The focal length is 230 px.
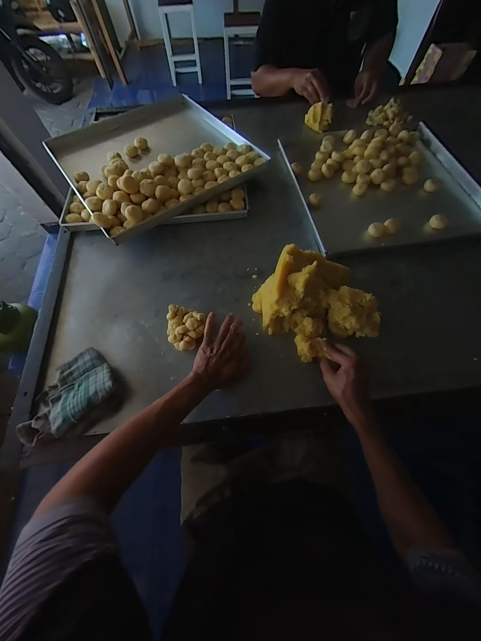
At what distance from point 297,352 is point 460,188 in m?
0.756

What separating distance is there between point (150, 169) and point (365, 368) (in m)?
0.823

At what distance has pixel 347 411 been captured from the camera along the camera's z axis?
1.325ft

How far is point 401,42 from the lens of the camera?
5.429 ft

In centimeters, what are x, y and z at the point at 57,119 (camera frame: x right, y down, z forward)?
(-144.5, -159.3, 186.4)

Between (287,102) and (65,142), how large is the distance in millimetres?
897

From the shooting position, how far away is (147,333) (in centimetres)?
53.6

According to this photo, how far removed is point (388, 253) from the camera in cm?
59.2

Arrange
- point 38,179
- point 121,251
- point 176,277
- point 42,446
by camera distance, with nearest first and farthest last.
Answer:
point 42,446, point 176,277, point 121,251, point 38,179

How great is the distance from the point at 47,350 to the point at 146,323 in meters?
0.220

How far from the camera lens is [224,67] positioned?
2.001 meters

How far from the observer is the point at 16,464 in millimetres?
418

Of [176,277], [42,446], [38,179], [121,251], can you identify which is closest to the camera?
[42,446]

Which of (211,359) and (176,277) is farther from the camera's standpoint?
(176,277)

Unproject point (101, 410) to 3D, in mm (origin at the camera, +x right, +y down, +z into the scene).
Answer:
(-263, 171, 445)

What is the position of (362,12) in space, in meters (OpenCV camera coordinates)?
(0.430, -1.087, 0.826)

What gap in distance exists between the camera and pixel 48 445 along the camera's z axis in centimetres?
44.1

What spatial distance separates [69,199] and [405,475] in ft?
3.252

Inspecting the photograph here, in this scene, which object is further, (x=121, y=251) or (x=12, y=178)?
(x=12, y=178)

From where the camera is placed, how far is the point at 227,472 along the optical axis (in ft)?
1.632

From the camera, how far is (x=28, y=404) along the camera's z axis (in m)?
0.466

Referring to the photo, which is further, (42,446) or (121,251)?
(121,251)

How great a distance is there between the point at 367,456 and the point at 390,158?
32.17 inches
